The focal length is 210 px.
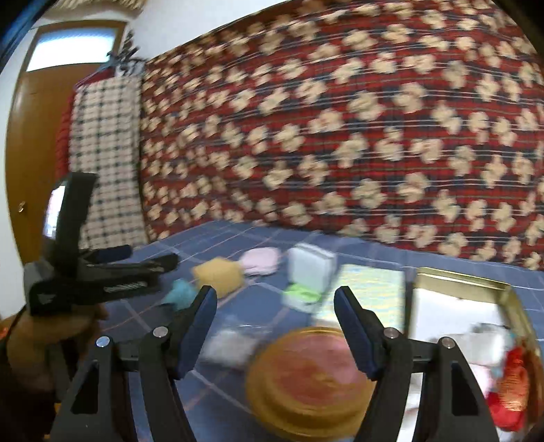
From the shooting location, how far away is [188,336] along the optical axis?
7.4cm

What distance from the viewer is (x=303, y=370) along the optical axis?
132 mm

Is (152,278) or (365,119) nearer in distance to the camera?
(152,278)

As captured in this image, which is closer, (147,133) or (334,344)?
(334,344)

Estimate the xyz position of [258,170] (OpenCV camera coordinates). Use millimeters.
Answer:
(-36, -142, 586)

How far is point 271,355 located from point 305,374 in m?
0.035

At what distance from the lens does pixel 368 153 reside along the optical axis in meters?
0.429

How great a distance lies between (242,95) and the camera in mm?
547

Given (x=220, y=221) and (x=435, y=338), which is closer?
(x=435, y=338)

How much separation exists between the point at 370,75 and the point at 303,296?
483mm

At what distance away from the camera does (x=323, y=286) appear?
0.877 ft

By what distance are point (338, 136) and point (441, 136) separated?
0.820 feet

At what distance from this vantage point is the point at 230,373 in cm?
17.6

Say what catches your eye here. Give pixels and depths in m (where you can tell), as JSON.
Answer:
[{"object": "round lid", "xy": [312, 380], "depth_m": 0.122}, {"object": "open tin", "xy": [463, 282]}]

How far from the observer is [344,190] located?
0.487m

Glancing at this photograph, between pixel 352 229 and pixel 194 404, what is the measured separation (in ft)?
1.616

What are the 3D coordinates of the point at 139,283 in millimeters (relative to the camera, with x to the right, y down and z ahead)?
(-105, 48, 140)

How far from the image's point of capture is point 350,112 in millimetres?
415
